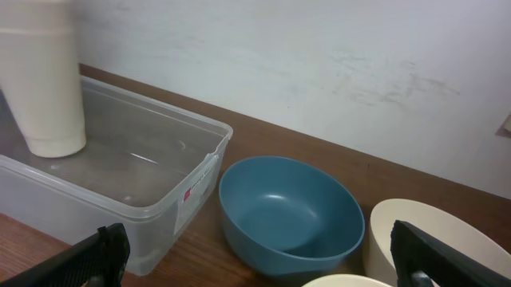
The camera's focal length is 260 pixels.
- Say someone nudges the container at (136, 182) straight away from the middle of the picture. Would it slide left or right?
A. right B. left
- B
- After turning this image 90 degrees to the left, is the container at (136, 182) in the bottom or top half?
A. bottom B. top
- A
